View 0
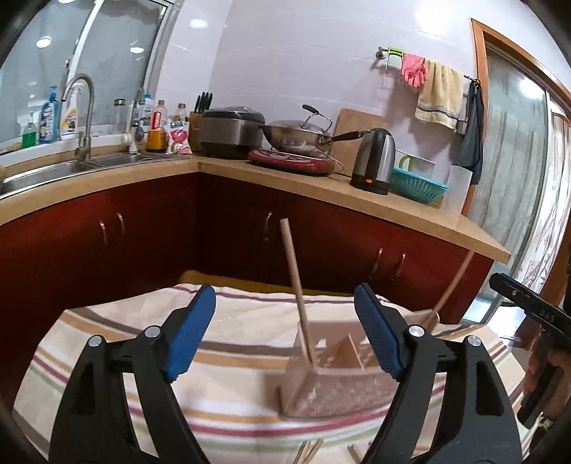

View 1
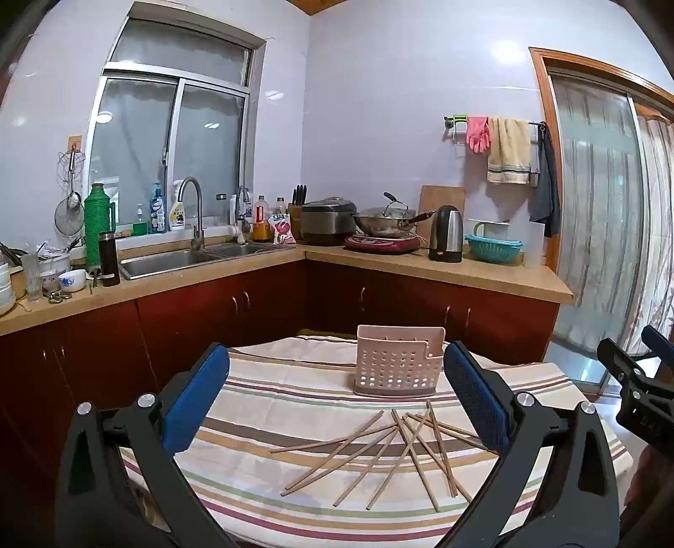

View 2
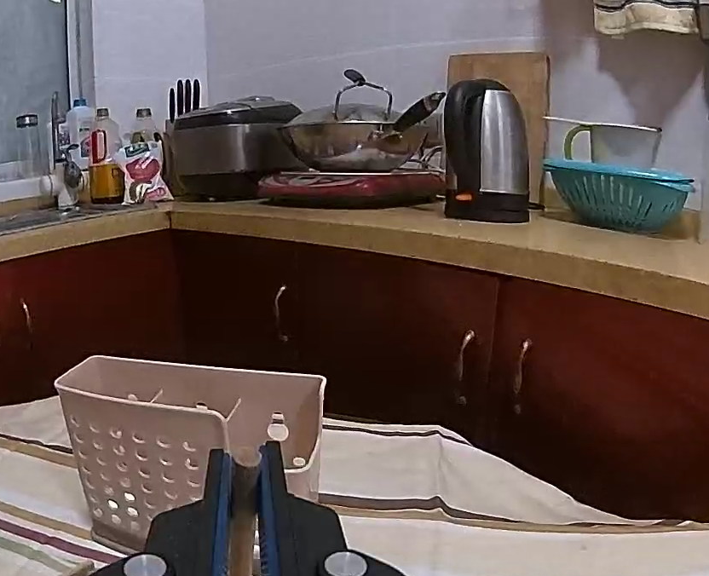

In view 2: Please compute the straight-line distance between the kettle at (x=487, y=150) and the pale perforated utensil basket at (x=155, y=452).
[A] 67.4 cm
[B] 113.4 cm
A
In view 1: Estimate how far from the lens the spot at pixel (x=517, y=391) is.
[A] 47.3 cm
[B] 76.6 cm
A
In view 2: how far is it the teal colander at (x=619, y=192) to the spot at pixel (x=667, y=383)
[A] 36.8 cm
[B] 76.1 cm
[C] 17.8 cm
A
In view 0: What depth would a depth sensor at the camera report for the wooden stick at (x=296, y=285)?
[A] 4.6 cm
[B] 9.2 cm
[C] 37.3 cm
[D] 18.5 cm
D
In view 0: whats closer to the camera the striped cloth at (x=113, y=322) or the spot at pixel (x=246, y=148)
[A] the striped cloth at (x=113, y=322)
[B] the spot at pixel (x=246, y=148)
A
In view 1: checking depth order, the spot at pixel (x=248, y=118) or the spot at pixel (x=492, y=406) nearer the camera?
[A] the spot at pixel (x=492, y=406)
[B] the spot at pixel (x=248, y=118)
A
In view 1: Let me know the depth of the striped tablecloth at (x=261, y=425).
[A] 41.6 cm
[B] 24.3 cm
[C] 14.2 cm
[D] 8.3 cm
A
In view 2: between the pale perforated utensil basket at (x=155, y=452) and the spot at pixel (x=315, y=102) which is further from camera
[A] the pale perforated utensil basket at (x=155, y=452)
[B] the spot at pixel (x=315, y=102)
B
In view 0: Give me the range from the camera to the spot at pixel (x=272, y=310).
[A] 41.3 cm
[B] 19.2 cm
A
